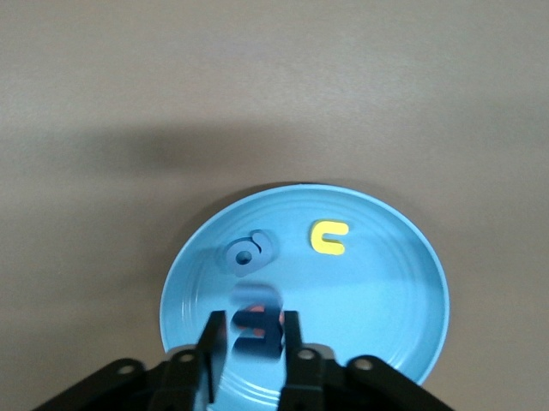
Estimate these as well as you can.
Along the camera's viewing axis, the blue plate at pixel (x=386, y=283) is twenty-four centimetres out.
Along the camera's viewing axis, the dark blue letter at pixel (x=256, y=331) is twenty-three centimetres out.
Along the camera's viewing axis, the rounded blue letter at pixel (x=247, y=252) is twenty-three centimetres out.
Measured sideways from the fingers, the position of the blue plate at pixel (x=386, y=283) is nine centimetres right.
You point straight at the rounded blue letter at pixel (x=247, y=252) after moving one centimetre left and two centimetres up.
